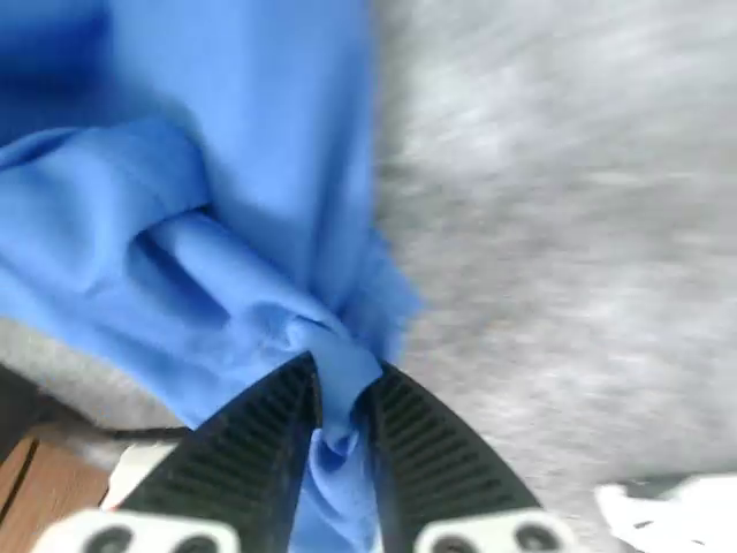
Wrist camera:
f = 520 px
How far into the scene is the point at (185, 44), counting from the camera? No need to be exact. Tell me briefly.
About 0.12 m.
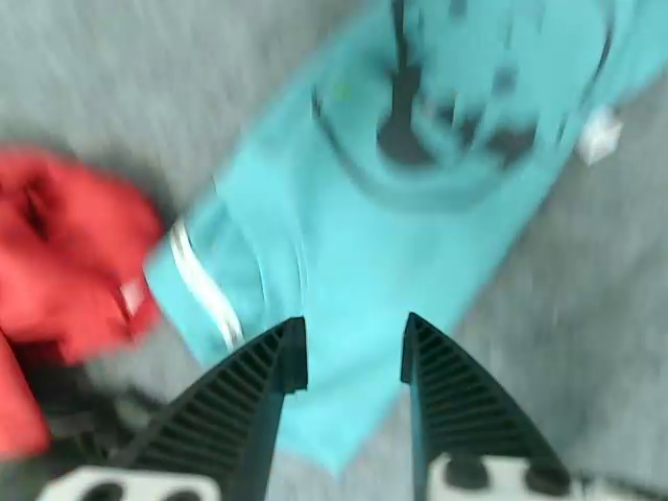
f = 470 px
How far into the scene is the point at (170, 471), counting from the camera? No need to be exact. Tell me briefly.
About 0.08 m.
